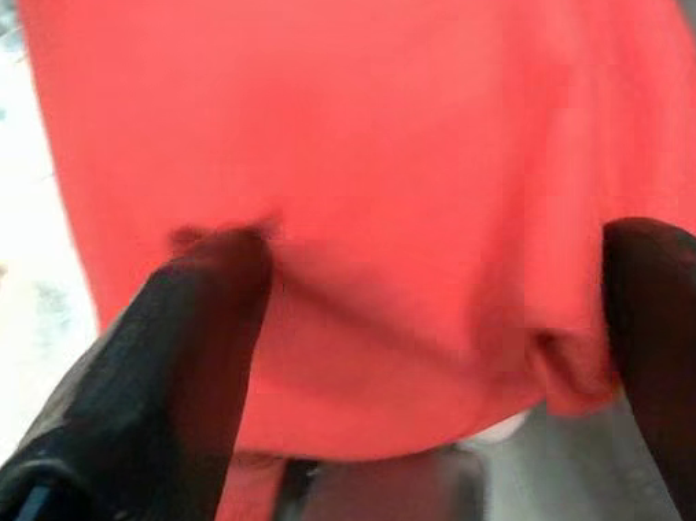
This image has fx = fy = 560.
The distance from the camera to point (380, 329) is 102 millimetres.
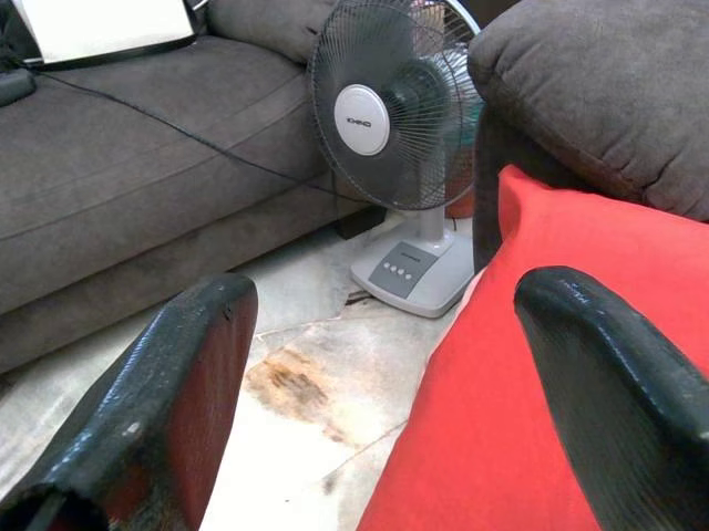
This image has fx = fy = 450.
The distance from the camera to point (374, 232) is 1046 millimetres.
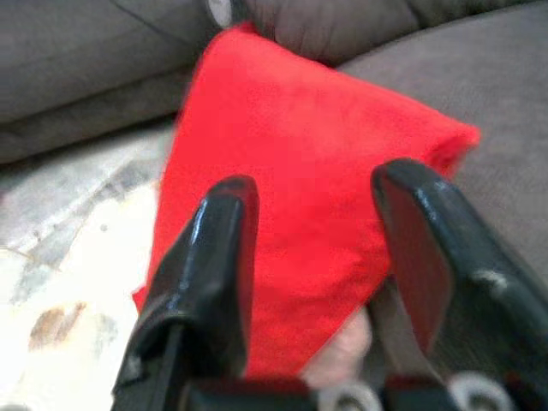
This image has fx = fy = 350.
The distance from the camera to point (188, 16) is 840 millimetres.
